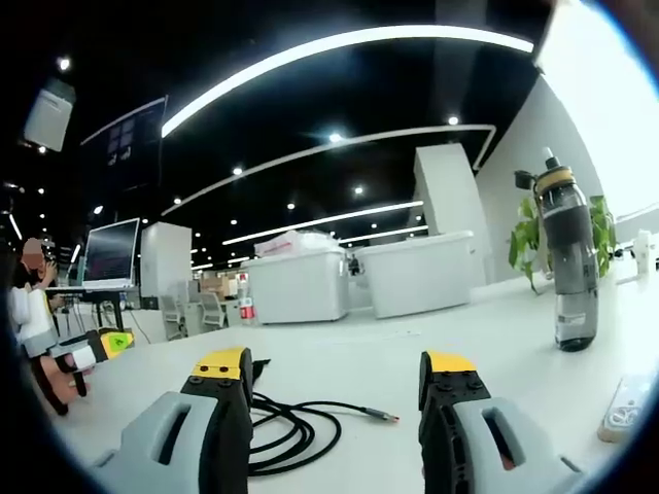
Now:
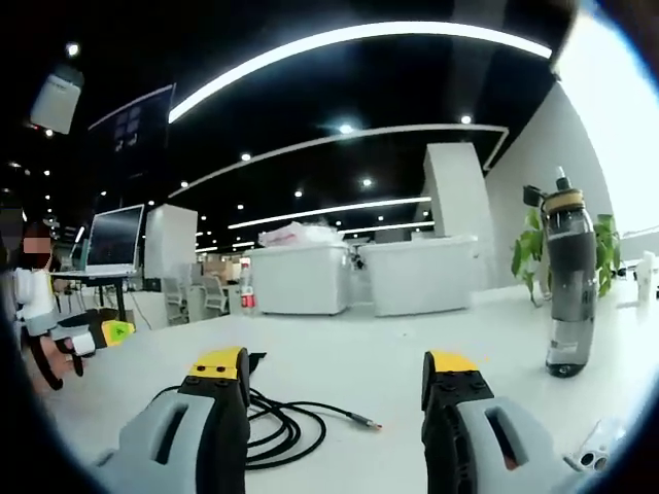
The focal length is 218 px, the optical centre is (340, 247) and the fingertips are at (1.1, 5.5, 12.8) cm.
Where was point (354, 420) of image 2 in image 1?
[369, 415]
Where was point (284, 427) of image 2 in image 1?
[296, 429]
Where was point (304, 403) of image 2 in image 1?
[315, 403]
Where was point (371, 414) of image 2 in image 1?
[385, 407]
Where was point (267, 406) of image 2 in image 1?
[276, 409]
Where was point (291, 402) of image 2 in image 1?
[302, 403]
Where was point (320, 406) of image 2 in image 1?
[332, 404]
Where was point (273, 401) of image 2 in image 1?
[282, 404]
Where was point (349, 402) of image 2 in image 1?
[361, 399]
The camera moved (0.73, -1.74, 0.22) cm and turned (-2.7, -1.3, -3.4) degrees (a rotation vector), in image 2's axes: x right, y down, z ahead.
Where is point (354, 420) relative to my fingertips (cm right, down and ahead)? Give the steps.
Match in image 1: (369, 415)
Lens distortion: too large to triangulate
Depth ≈ 16.0 cm
Right of the camera ≈ 1.4 cm
Down from the camera ≈ 16.6 cm
From the fingertips = (right, down, depth) - fingertips = (1.4, 16.6, 16.0) - (1.1, 5.5, 12.8) = (0.3, 11.1, 3.2) cm
If I closed now, would that point be between the fingertips? no
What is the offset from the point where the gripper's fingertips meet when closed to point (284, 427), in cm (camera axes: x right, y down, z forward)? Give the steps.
Match in image 1: (296, 429)
Lens distortion: too large to triangulate
Depth ≈ 14.4 cm
Right of the camera ≈ -5.1 cm
Down from the camera ≈ 16.5 cm
From the fingertips = (right, down, depth) - fingertips = (-5.1, 16.5, 14.4) - (1.1, 5.5, 12.8) = (-6.2, 11.0, 1.6) cm
If I closed now, would that point be between the fingertips? no
